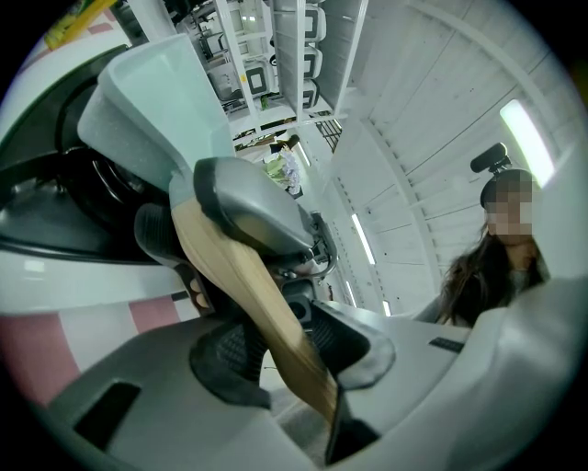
State how much farther from the camera the spot at [305, 144] is than the spot at [388, 186]. -> 2.07 metres
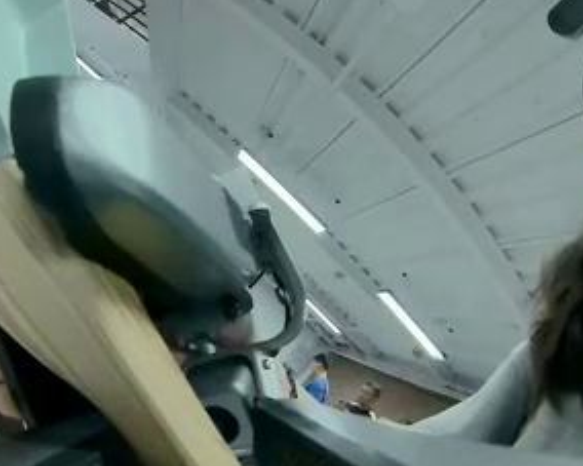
State how much farther from the camera the spot at [386, 249] is than the spot at [329, 159]. -> 0.49 metres
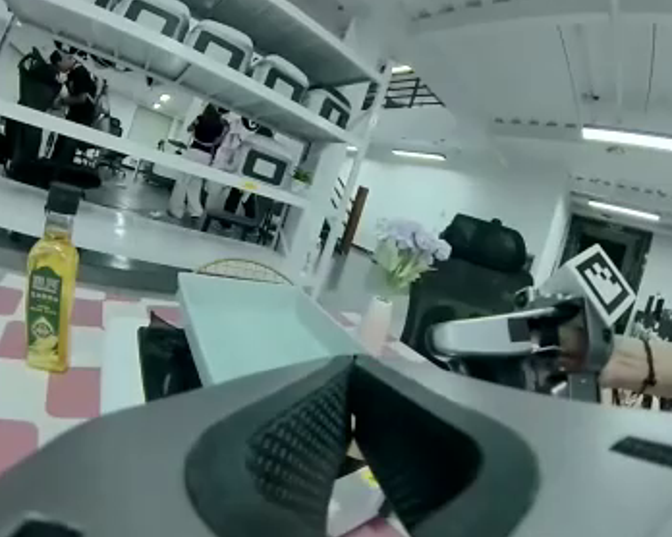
State how much farther from the camera the spot at [530, 138] is than the pan seen at [252, 319]. -> 2.58 metres
